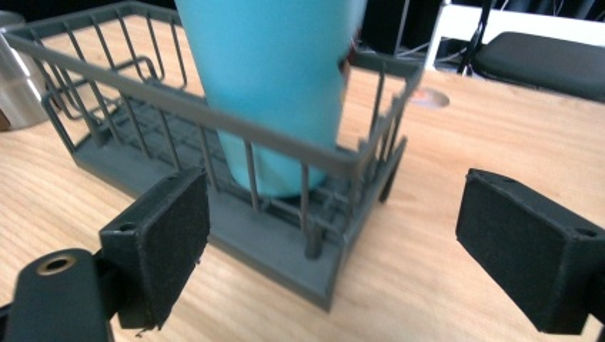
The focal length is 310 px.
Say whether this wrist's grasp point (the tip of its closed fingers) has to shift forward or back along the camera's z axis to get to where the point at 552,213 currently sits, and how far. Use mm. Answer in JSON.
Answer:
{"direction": "back", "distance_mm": 49}

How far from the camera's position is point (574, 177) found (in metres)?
0.249

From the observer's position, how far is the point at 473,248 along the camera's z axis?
8.4 centimetres

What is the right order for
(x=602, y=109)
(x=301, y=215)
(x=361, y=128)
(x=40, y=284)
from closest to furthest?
(x=40, y=284), (x=301, y=215), (x=361, y=128), (x=602, y=109)

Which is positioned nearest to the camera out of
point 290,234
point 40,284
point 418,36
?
point 40,284

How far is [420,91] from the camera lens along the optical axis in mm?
360

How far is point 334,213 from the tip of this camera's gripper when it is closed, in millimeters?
70

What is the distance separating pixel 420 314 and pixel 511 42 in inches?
43.90

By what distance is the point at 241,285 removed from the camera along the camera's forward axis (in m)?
0.176

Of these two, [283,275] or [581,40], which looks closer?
[283,275]

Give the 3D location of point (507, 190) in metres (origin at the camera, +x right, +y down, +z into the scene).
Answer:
(0.049, 0.005, 0.073)

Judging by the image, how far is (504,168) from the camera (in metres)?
0.256

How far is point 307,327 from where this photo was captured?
16.0 cm

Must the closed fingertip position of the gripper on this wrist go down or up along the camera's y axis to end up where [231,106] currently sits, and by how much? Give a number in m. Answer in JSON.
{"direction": "up", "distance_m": 0.033}

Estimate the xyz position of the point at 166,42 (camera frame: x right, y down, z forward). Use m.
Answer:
(-0.207, -0.197, 0.470)

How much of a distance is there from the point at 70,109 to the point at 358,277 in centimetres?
33.3

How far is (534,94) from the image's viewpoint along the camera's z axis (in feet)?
1.177

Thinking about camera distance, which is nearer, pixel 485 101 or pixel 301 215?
pixel 301 215

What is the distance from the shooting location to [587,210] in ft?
0.731

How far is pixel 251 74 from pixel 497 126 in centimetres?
28.8

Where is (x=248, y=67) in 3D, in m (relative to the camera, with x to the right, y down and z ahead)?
(-0.019, -0.037, 0.110)

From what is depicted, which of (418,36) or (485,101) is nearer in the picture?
(485,101)

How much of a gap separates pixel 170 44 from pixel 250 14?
42.9 cm

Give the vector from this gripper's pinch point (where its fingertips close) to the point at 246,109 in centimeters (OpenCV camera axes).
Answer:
(-3.1, -3.1, 1.3)

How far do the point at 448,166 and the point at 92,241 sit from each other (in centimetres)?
26.8

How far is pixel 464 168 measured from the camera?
25.5 centimetres

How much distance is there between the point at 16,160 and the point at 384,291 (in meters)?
0.304
